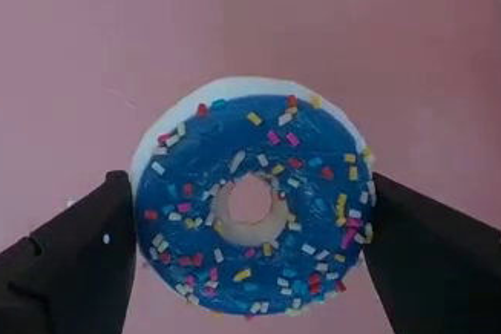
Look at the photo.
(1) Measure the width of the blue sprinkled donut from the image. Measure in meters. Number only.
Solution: 0.045
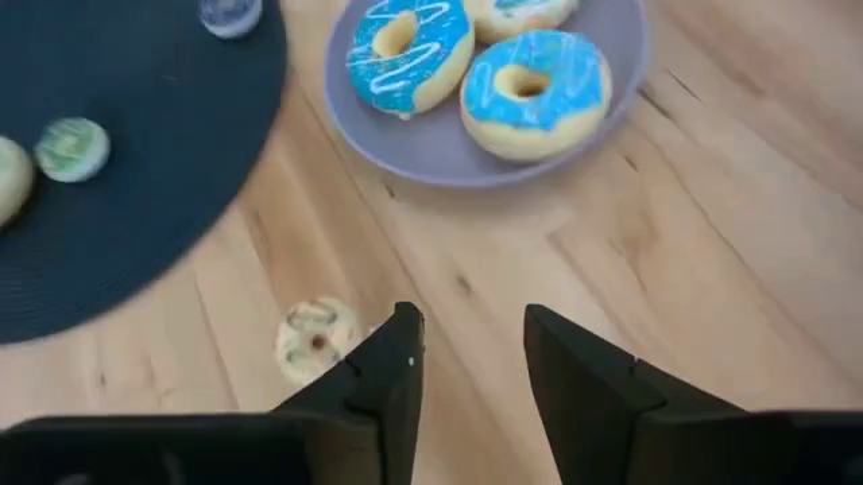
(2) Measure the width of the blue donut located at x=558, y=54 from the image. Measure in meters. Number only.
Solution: 0.075
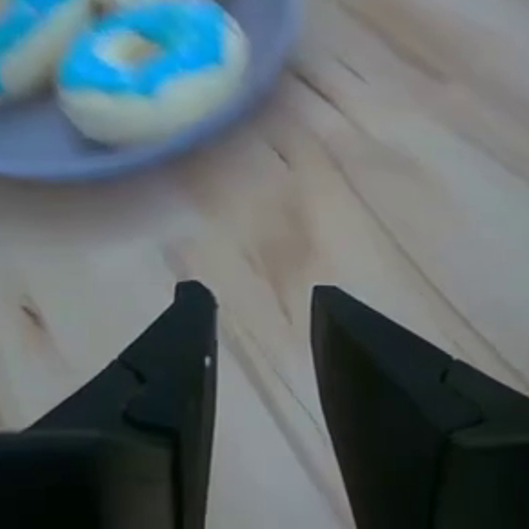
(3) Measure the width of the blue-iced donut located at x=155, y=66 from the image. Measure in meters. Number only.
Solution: 0.077
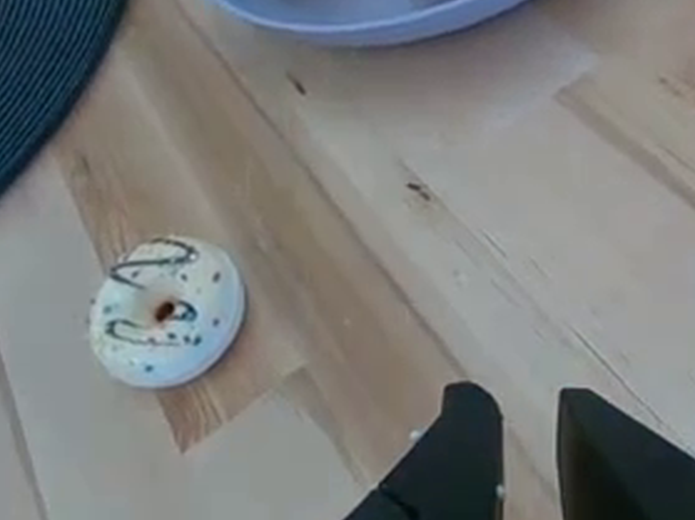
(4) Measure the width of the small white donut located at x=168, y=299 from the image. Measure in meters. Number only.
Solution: 0.046
